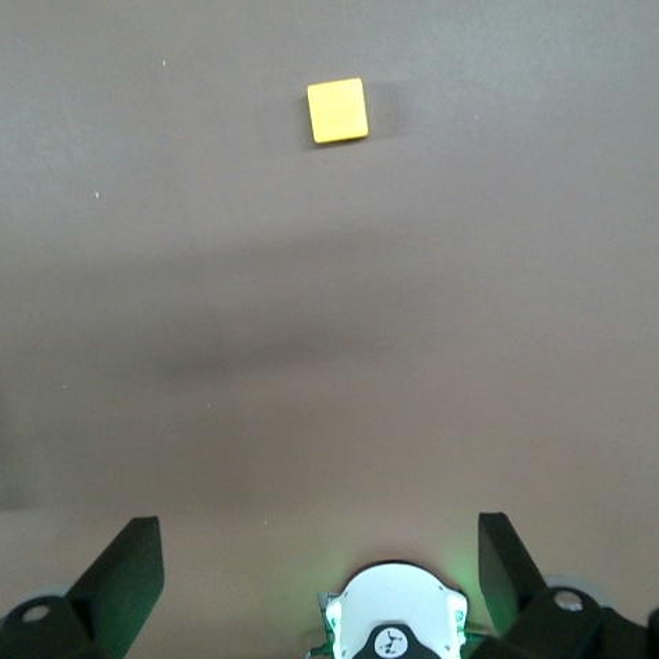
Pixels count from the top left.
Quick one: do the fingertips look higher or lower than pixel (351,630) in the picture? Higher.
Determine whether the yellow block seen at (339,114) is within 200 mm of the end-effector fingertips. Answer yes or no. No.
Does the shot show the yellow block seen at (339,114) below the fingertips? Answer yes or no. No.
